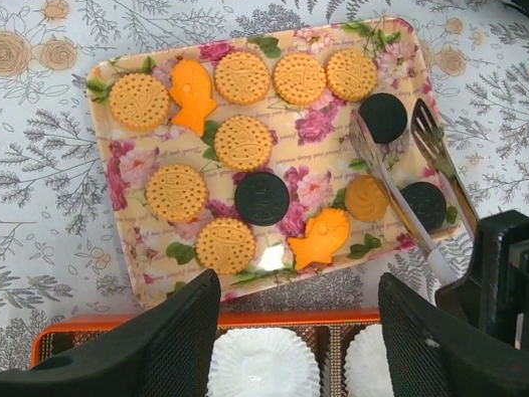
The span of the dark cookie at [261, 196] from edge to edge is 5 centimeters.
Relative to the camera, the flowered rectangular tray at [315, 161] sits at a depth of 39 centimeters.
